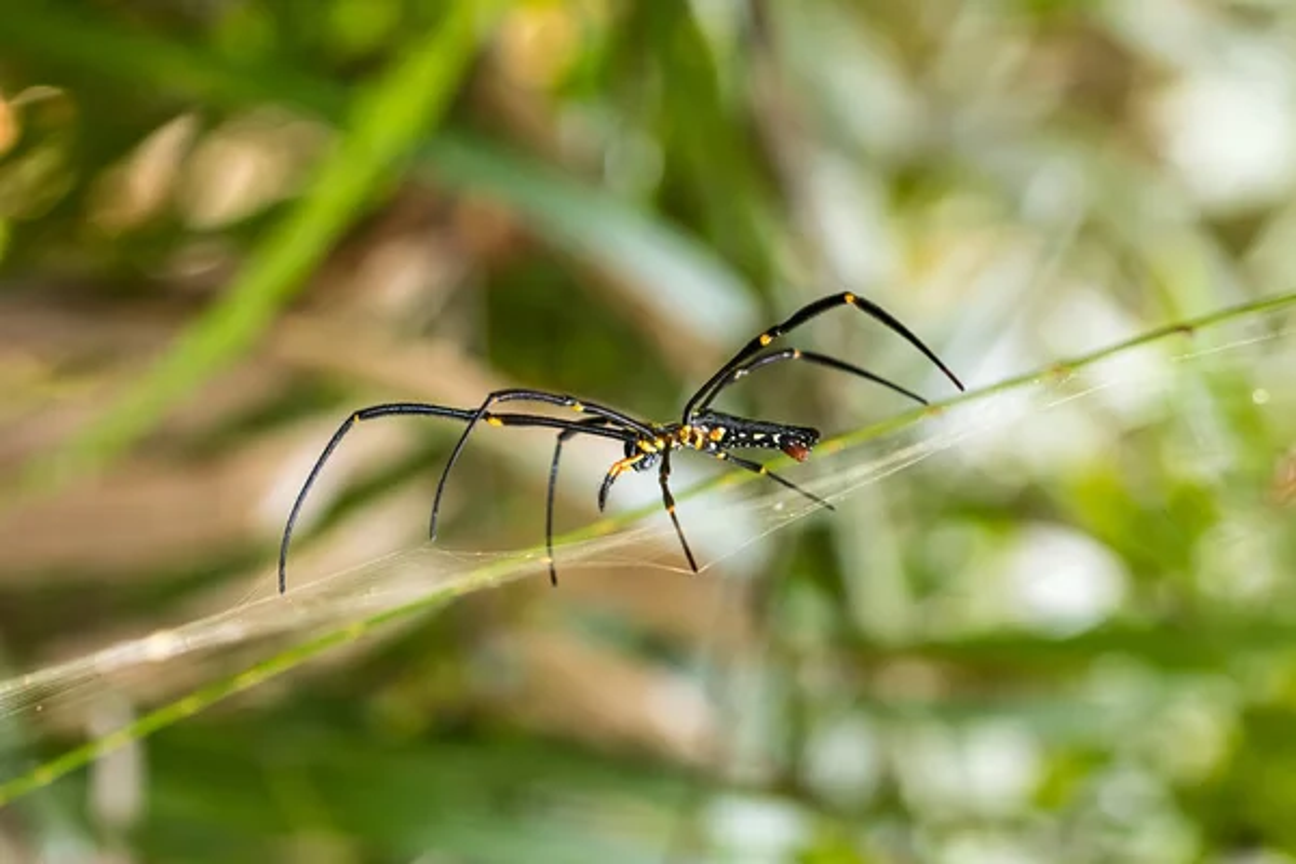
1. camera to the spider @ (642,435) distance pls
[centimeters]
33.8
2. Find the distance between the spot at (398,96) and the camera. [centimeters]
39.7
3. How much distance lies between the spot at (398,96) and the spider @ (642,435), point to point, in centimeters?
9.9
